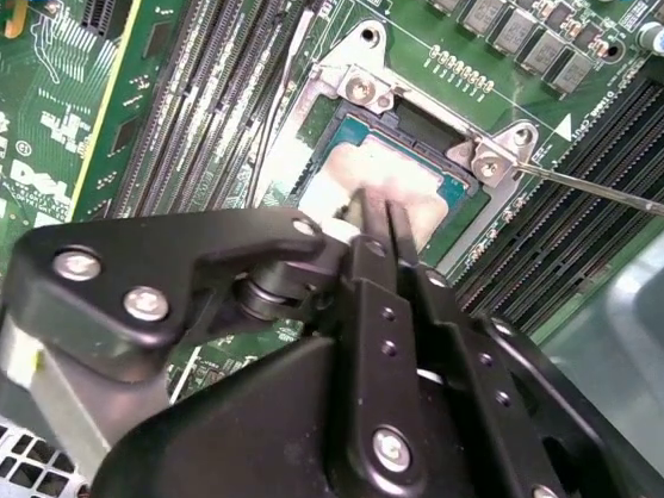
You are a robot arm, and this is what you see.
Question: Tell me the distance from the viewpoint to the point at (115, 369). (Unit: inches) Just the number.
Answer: 2.6

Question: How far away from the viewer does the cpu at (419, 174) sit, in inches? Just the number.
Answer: 5.9

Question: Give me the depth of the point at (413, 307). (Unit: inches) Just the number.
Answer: 4.5

